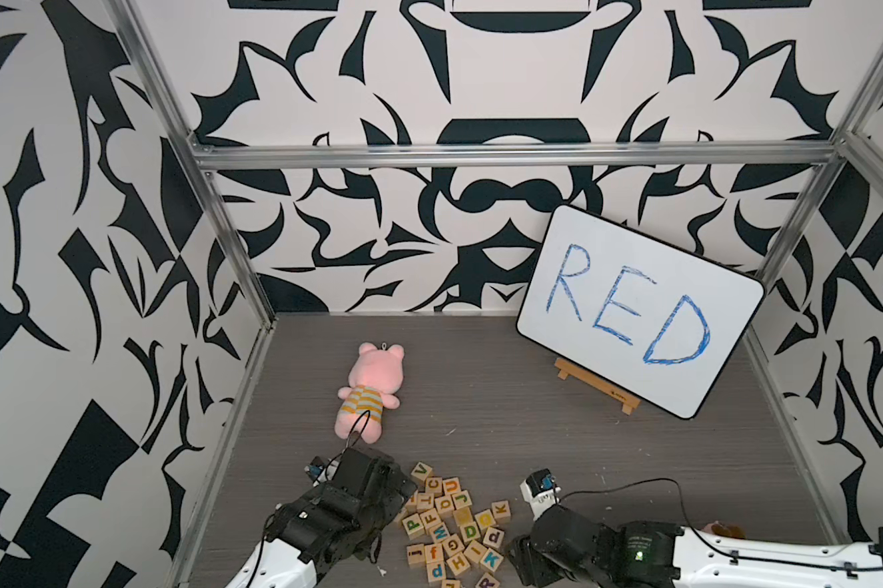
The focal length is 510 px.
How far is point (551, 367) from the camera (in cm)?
108.7
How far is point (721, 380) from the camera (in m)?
0.94
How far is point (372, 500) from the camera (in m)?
0.64
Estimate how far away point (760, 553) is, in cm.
49.9
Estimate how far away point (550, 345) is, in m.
1.09
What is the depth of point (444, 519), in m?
0.89
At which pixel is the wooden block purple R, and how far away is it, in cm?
(487, 585), 81.1 cm
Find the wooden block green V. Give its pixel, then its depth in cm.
(421, 471), 93.7 cm
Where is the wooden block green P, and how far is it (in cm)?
(413, 525), 87.4 cm
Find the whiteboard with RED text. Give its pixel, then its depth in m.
(662, 322), 0.958 m
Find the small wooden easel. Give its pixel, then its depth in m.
(630, 401), 1.019 m
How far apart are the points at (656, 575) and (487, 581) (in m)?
0.36
